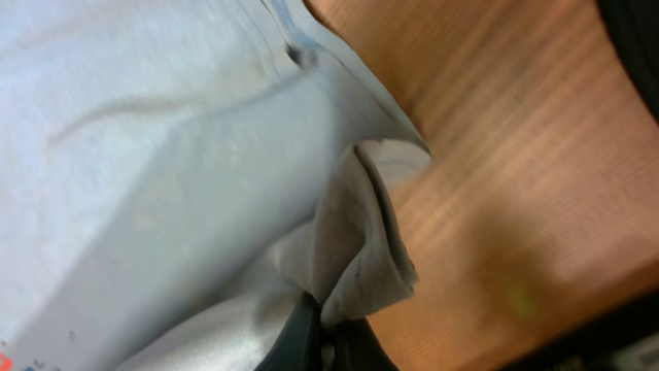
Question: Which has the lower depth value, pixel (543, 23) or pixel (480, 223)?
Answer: Pixel (543, 23) is closer to the camera.

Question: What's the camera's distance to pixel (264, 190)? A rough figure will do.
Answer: 20 centimetres from the camera.

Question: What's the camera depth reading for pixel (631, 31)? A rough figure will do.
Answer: I'd say 14 centimetres.

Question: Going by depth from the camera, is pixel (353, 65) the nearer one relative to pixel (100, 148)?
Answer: yes

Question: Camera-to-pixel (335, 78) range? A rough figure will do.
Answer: 17 centimetres from the camera.

